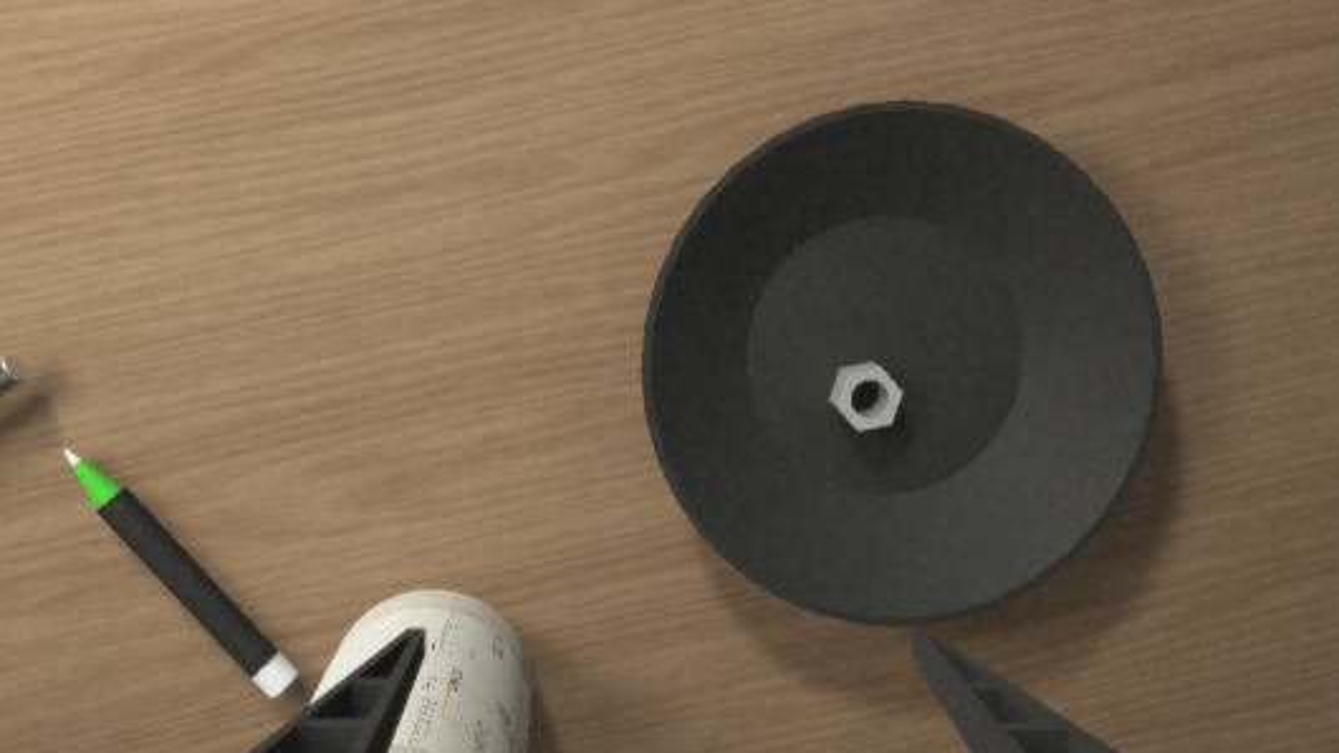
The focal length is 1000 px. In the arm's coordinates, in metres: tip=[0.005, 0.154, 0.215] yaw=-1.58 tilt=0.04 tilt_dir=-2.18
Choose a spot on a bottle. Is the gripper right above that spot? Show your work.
Bottle: at (448, 718)
Where the gripper would land: (619, 398)
Error right in the picture ≈ -0.046 m
Error up in the picture ≈ -0.068 m
Picture right, in the arm's axes = (cos(yaw), sin(yaw)) = (cos(-1.58), sin(-1.58)) = (-0.009, -1.000)
Picture up, in the arm's axes = (-sin(yaw), cos(yaw)) = (1.000, -0.009)
Move = error right * picture right + error up * picture up = -0.046 * (-0.009, -1.000) + (-0.068) * (1.000, -0.009) = (-0.068, 0.047) m
New position = tip + move = (0.005, 0.154) + (-0.068, 0.047) = (-0.063, 0.201) m
Length of the move = sqrt((-0.068)^2 + 0.047^2) = 0.083 m
Lined up (within 0.02 m)? 0.083 >= 0.02, so no
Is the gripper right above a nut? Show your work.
Nut: at (882, 405)
Where the gripper would land: (619, 398)
Error right in the picture ≈ 0.087 m
Error up in the picture ≈ 0.000 m
Picture right, in the arm's axes = (cos(yaw), sin(yaw)) = (cos(-1.58), sin(-1.58)) = (-0.009, -1.000)
Picture up, in the arm's axes = (-sin(yaw), cos(yaw)) = (1.000, -0.009)
Move = error right * picture right + error up * picture up = 0.087 * (-0.009, -1.000) + 0.000 * (1.000, -0.009) = (-0.001, -0.087) m
New position = tip + move = (0.005, 0.154) + (-0.001, -0.087) = (0.004, 0.067) m
Length of the move = sqrt((-0.001)^2 + (-0.087)^2) = 0.087 m
Lined up (within 0.02 m)? 0.087 >= 0.02, so no
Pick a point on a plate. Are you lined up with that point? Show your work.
Plate: at (951, 317)
Where the gripper would land: (619, 398)
Error right in the picture ≈ 0.112 m
Error up in the picture ≈ 0.028 m
Picture right, in the arm's axes = (cos(yaw), sin(yaw)) = (cos(-1.58), sin(-1.58)) = (-0.009, -1.000)
Picture up, in the arm's axes = (-sin(yaw), cos(yaw)) = (1.000, -0.009)
Move = error right * picture right + error up * picture up = 0.112 * (-0.009, -1.000) + 0.028 * (1.000, -0.009) = (0.027, -0.112) m
New position = tip + move = (0.005, 0.154) + (0.027, -0.112) = (0.032, 0.042) m
Length of the move = sqrt(0.027^2 + (-0.112)^2) = 0.115 m
Lined up (within 0.02 m)? 0.115 >= 0.02, so no
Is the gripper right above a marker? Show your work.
Marker: at (188, 579)
Where the gripper would land: (619, 398)
Error right in the picture ≈ -0.138 m
Error up in the picture ≈ -0.056 m
Picture right, in the arm's axes = (cos(yaw), sin(yaw)) = (cos(-1.58), sin(-1.58)) = (-0.009, -1.000)
Picture up, in the arm's axes = (-sin(yaw), cos(yaw)) = (1.000, -0.009)
Move = error right * picture right + error up * picture up = -0.138 * (-0.009, -1.000) + (-0.056) * (1.000, -0.009) = (-0.055, 0.139) m
New position = tip + move = (0.005, 0.154) + (-0.055, 0.139) = (-0.050, 0.293) m
Length of the move = sqrt((-0.055)^2 + 0.139^2) = 0.149 m
Lined up (within 0.02 m)? 0.149 >= 0.02, so no
